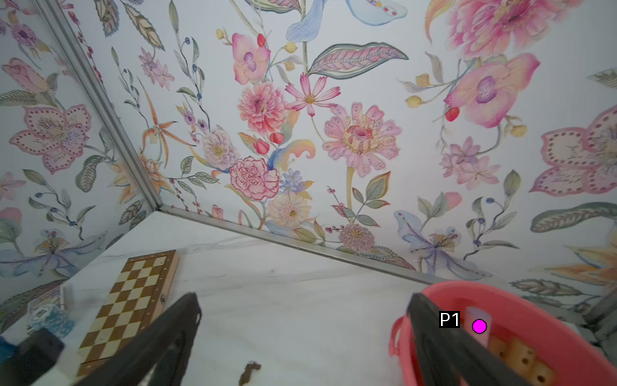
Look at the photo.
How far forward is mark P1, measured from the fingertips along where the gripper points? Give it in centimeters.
10.5

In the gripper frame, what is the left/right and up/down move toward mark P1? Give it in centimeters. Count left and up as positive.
(-21.8, -17.6)

